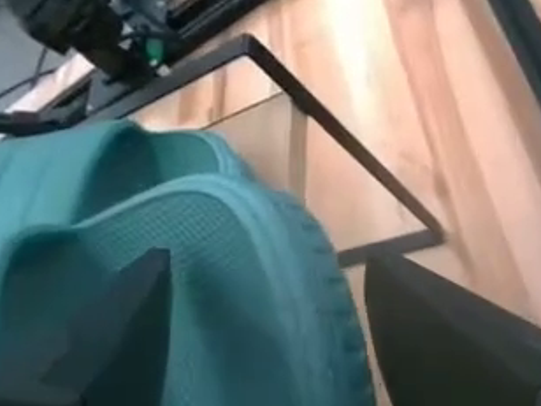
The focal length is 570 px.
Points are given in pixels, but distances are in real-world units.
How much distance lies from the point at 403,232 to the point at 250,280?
0.811 feet

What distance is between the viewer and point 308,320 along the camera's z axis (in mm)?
106

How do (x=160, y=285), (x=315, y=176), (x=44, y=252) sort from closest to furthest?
(x=160, y=285), (x=44, y=252), (x=315, y=176)

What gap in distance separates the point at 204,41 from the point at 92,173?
44.2 cm

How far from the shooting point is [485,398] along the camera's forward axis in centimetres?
7.1

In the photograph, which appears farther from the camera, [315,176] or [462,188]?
[315,176]

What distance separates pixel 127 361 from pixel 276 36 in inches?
19.47

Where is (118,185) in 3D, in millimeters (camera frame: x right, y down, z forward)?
(-57, -7, 208)

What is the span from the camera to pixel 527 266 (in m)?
0.293

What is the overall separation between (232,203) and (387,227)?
250 mm

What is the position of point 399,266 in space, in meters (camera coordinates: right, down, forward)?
(0.021, 0.011, 0.099)

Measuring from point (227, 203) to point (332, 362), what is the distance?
0.122 feet

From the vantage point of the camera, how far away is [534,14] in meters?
0.348

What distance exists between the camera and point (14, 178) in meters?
0.218

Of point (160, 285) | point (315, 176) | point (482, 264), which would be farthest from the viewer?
point (315, 176)

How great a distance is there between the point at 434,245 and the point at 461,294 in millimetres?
250

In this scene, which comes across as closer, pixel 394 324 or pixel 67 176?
pixel 394 324

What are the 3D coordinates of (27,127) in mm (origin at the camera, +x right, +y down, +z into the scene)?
(-314, -97, 705)

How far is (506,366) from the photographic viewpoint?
0.220 ft

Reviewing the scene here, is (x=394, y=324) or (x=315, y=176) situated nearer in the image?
(x=394, y=324)

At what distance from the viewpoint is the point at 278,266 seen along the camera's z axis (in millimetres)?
110

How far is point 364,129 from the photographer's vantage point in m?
0.406

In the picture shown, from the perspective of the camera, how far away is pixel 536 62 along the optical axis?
331mm
